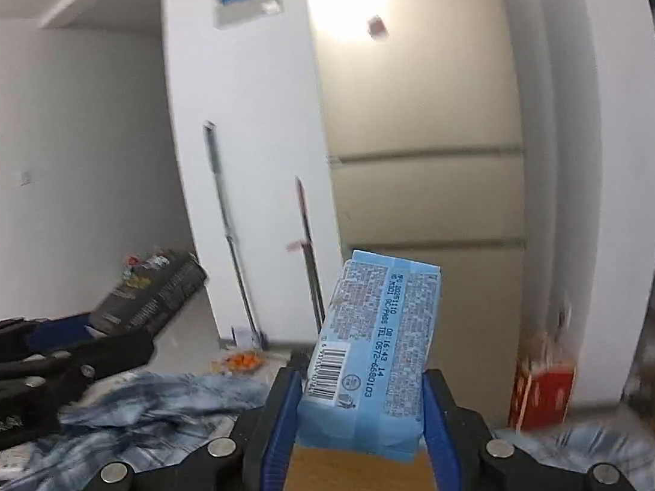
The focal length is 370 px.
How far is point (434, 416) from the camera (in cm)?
9.9
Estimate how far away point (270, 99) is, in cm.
143.6
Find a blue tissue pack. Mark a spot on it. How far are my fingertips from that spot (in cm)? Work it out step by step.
Where the fingertips would meet: pixel (358, 385), depth ~ 12.9 cm
Blue tissue pack: pixel (377, 348), depth ~ 12.6 cm
Forward = object depth - fingertip depth = 12.6 - 12.9 = -0.3 cm
Right of the fingertips ~ 0.7 cm
Down from the fingertips ~ -1.4 cm
Distance = sqrt(forward**2 + right**2 + down**2) = sqrt((-0.3)**2 + 0.7**2 + (-1.4)**2) = 1.6 cm
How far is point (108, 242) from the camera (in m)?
2.500
